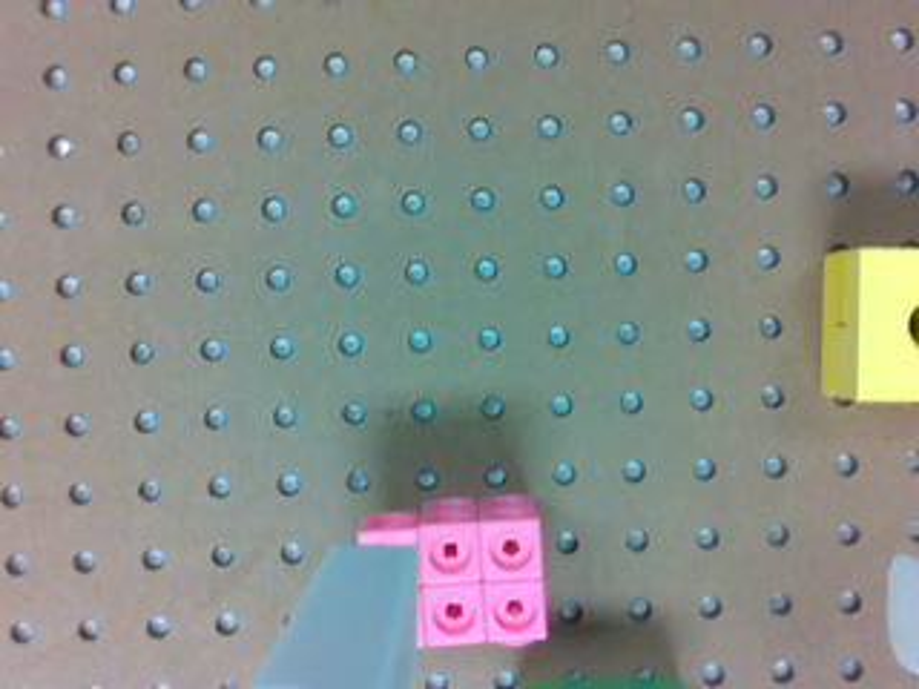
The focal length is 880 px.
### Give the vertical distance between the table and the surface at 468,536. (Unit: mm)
38 mm

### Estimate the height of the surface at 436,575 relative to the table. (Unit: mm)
38 mm

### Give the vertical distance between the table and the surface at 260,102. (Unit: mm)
0 mm

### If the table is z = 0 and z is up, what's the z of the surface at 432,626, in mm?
37 mm

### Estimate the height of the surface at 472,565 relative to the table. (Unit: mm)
38 mm

